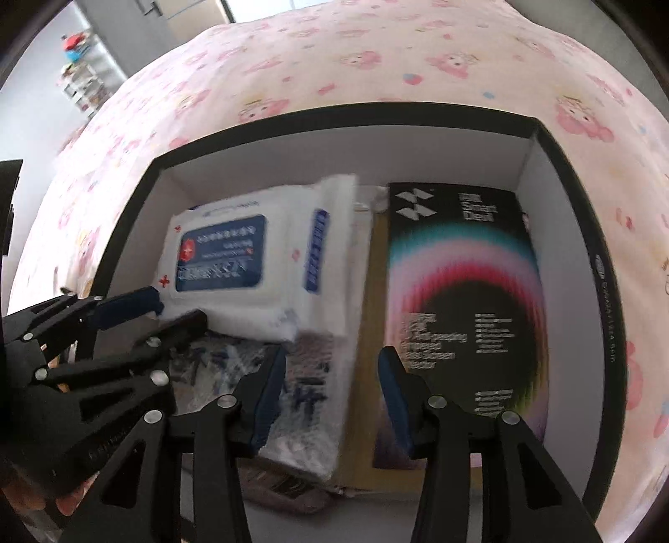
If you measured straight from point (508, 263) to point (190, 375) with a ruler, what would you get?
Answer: About 22.8 cm
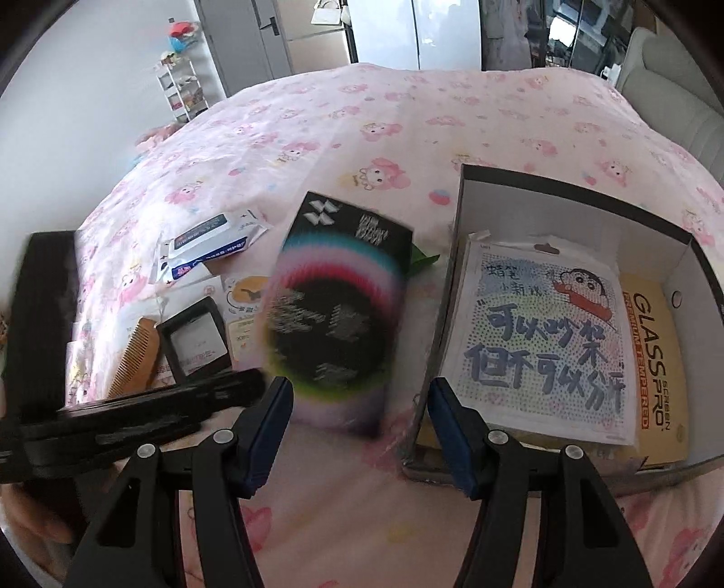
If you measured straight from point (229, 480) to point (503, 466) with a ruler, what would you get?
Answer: About 7.5 cm
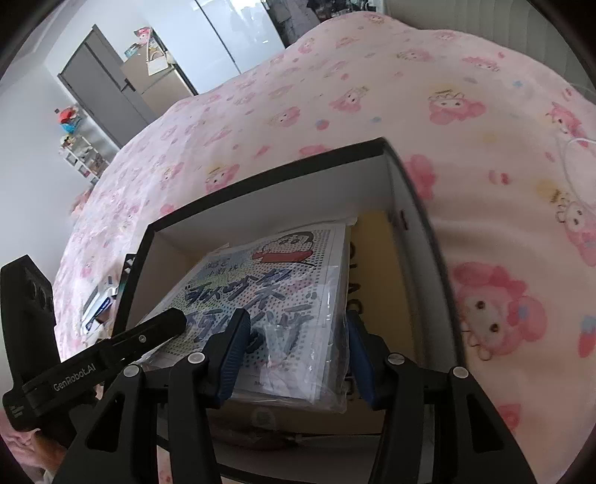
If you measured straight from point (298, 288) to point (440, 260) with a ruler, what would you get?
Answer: About 8.6 cm
